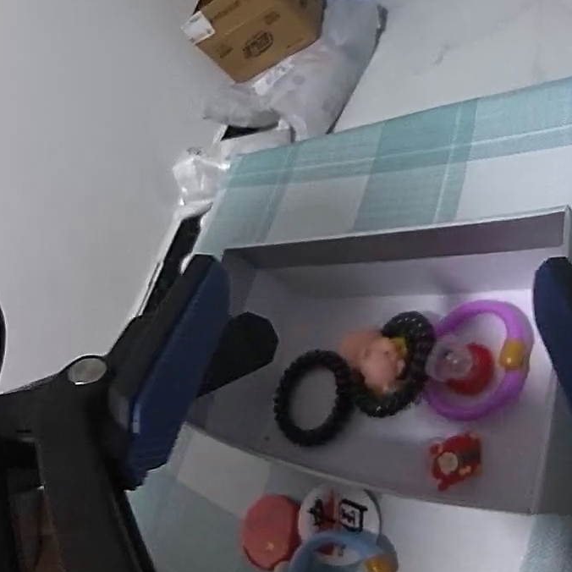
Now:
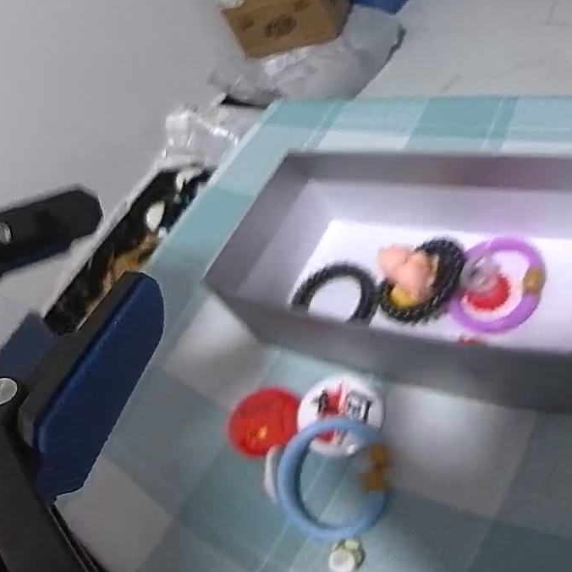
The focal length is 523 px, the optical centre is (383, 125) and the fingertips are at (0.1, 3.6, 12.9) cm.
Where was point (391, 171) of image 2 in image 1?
[339, 253]
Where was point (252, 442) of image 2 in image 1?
[262, 556]
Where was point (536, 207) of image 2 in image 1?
[501, 267]
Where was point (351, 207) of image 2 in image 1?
[311, 289]
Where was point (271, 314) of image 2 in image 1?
[249, 440]
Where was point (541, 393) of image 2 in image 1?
[539, 492]
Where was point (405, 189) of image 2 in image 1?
[359, 267]
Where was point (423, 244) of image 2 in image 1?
[388, 325]
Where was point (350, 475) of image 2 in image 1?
out of view
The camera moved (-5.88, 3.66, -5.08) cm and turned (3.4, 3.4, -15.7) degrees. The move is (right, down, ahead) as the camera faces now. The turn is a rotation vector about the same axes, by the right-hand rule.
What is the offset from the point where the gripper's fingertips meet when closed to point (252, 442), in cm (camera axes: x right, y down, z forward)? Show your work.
Match in image 1: (262, 556)
Lens distortion: too large to triangulate
Depth by eye ≈ 21.5 cm
Right of the camera ≈ -6.4 cm
Down from the camera ≈ 15.5 cm
Offset = (right, down, depth) - fingertips = (-6.4, 15.5, 21.5) - (0.1, 3.6, 12.9) = (-6.5, 11.9, 8.6) cm
Is that point where the fingertips would close? no
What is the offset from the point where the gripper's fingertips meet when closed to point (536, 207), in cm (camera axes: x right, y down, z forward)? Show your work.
Match in image 1: (501, 267)
Lens distortion: small
Corrected for the turn = (501, 267) rotated by (-3.4, -3.4, 15.7) degrees = (424, 322)
Disparity in y = 322 - 207 = 115 px
Pixels from centre = 322 - 125 = 197 px
Depth = (focal length × move down - pixels from centre × move ahead) / disparity = (523 × 3.66 - 197 × (-5.08)) / 115 = (1914.18 - (-1000.76)) / 115 = 2914.94 / 115 = 25.3 cm
Right of the camera ≈ 7.7 cm
Down from the camera ≈ 4.1 cm
Offset = (right, down, depth) - fingertips = (7.7, 4.1, 25.3) - (0.1, 3.6, 12.9) = (7.6, 0.5, 12.4) cm
Is that point where the fingertips would close? no
